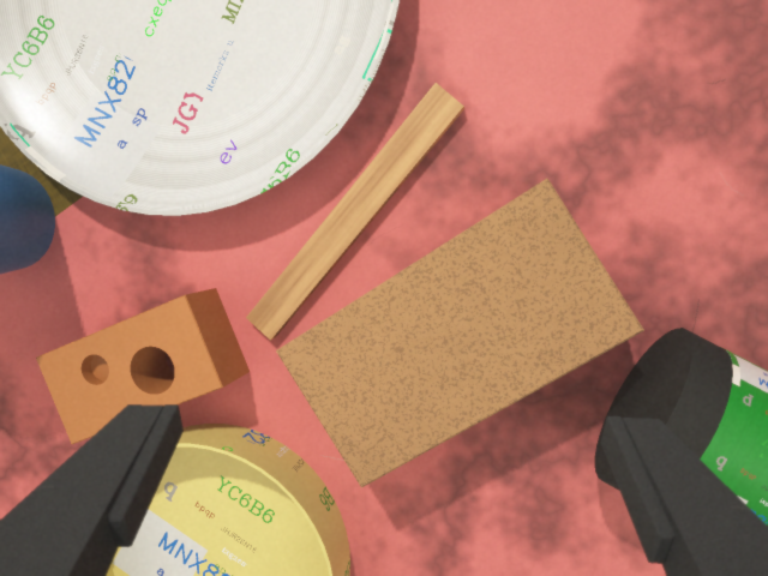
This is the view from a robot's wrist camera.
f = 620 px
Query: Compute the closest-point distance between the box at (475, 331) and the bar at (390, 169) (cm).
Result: 1.1
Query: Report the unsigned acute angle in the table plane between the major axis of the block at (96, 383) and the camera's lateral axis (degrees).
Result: 22
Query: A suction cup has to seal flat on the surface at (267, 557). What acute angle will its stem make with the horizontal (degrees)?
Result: 90
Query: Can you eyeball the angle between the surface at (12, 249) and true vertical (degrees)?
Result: 7
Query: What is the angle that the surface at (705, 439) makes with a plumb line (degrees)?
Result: 82
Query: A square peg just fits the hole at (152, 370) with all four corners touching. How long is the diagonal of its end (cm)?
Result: 2.2
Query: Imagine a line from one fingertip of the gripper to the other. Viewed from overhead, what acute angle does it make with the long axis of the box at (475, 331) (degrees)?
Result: 34
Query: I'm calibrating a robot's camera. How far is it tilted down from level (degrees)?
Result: 78
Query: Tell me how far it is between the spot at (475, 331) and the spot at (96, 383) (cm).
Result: 18.0
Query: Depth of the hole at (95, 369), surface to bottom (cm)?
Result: 0.7
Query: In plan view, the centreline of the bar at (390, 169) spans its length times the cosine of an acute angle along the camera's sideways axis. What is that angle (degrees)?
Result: 50
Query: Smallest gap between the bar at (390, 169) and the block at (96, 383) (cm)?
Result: 1.2
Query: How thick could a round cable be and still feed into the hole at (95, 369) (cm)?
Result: 1.4
